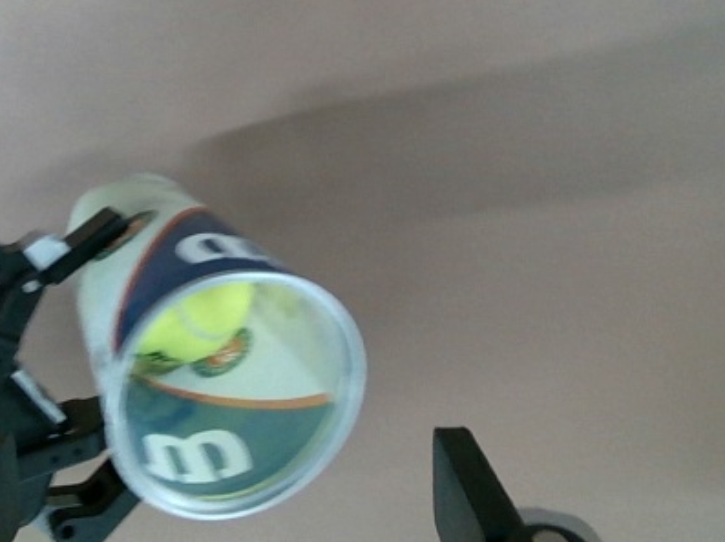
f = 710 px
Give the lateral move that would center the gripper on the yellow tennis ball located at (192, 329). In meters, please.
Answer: left: 0.017 m
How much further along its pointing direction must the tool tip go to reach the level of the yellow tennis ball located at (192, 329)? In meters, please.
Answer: approx. 0.088 m
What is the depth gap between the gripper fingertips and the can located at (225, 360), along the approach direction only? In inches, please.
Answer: approx. 3.8 in
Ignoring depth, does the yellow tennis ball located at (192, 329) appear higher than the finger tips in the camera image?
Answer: yes
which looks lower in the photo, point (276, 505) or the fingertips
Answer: point (276, 505)
